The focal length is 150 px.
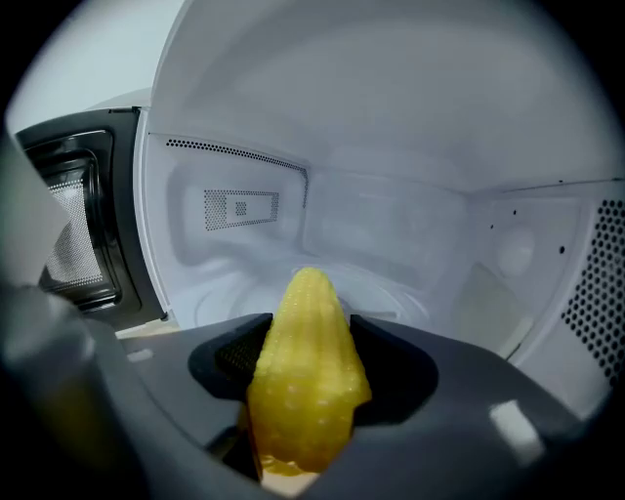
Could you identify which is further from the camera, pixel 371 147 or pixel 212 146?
pixel 371 147

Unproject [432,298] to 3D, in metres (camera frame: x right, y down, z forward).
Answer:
(0.185, 0.082, 0.189)

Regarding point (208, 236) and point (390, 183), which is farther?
point (390, 183)

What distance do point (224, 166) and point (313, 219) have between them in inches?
7.80

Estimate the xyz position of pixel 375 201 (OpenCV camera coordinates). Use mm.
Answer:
(105, -77, 237)

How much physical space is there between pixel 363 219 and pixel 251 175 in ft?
0.661

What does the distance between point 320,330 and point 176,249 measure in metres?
0.172

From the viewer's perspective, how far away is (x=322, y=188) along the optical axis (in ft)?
0.924

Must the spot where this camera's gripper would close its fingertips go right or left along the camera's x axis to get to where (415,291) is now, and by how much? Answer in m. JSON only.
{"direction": "right", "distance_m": 0.178}

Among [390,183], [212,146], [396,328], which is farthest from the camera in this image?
[390,183]

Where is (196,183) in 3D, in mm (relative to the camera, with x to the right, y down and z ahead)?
(-137, -74, 138)

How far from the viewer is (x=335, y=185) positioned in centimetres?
26.5

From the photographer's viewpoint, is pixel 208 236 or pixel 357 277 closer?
pixel 208 236

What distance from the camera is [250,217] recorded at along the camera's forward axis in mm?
235

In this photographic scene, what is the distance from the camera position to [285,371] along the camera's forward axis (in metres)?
0.059

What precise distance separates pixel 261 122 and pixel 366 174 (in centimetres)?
17.5

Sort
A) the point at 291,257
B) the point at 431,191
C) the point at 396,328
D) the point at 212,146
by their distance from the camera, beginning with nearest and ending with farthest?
the point at 396,328, the point at 212,146, the point at 431,191, the point at 291,257

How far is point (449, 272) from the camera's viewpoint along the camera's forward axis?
0.582 feet

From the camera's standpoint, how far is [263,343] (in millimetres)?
77

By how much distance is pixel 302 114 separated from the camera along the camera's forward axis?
0.120 meters

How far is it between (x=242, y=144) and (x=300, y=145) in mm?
80

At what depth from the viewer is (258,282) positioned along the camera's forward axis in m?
0.198

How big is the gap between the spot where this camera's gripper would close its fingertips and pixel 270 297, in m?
0.084

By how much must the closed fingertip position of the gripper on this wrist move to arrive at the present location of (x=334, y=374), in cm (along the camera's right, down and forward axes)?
(1.7, 0.8, -5.0)

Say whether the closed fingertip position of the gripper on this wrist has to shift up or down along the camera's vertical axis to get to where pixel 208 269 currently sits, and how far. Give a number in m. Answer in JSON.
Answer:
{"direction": "up", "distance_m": 0.022}

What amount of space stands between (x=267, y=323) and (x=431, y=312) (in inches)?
8.61

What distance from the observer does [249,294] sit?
0.171 m
